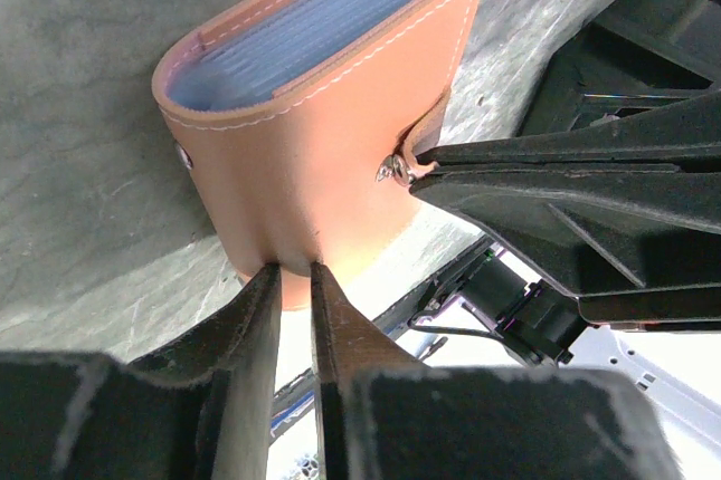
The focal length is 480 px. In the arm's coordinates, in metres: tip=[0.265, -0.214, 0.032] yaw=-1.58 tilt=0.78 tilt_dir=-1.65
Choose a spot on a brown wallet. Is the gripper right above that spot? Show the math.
Brown wallet: at (301, 162)
Going straight down, the gripper lands at: (246, 225)
Error right in the picture ≈ -0.002 m
Error up in the picture ≈ 0.055 m
Picture right, in the arm's axes = (cos(yaw), sin(yaw)) = (cos(-1.58), sin(-1.58)) = (-0.009, -1.000)
Picture up, in the arm's axes = (-sin(yaw), cos(yaw)) = (1.000, -0.009)
Move = error right * picture right + error up * picture up = -0.002 * (-0.009, -1.000) + 0.055 * (1.000, -0.009) = (0.055, 0.002) m
Target = tip + move = (0.265, -0.214) + (0.055, 0.002) = (0.320, -0.212) m
Distance to move = sqrt(0.055^2 + 0.002^2) = 0.055 m
Lined up (within 0.02 m)? 0.055 >= 0.02, so no
